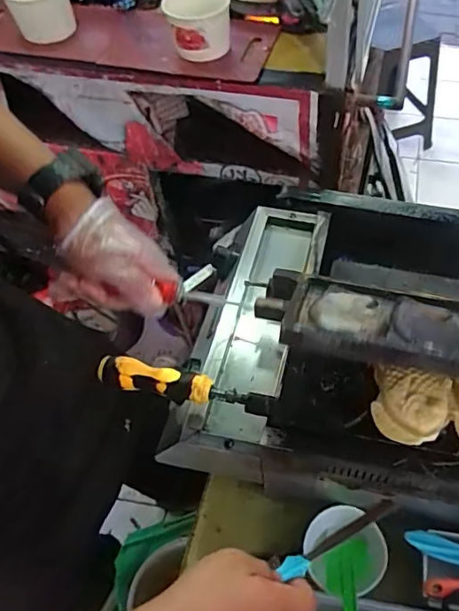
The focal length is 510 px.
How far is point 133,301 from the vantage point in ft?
1.619

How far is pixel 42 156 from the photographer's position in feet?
1.575

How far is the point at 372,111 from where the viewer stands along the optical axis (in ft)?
3.490

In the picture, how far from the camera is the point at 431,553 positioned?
54.3 cm

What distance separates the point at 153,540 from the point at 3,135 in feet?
1.999

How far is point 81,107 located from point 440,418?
813 mm

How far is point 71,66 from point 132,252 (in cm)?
57.5

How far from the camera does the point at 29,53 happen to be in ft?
3.034

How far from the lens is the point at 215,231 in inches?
49.38

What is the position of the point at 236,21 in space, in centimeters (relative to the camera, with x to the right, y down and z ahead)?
(1.7, -51.5, 92.8)

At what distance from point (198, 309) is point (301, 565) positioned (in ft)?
1.742

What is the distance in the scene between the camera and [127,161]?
3.397 ft

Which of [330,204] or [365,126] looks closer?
[330,204]

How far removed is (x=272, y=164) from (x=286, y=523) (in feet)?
2.307

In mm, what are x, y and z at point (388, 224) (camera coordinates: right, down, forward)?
(217, -110, 668)

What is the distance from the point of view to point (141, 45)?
914 millimetres

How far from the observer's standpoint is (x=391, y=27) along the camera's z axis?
5.431 feet

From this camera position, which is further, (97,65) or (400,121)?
(400,121)

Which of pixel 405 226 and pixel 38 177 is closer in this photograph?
pixel 38 177

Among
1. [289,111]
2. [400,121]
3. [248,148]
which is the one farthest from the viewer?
[400,121]

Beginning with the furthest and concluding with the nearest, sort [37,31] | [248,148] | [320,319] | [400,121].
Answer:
[400,121], [248,148], [37,31], [320,319]

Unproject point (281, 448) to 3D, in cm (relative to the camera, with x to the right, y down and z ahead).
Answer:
(5.3, 13.8, 50.0)

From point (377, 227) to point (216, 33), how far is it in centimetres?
42.7
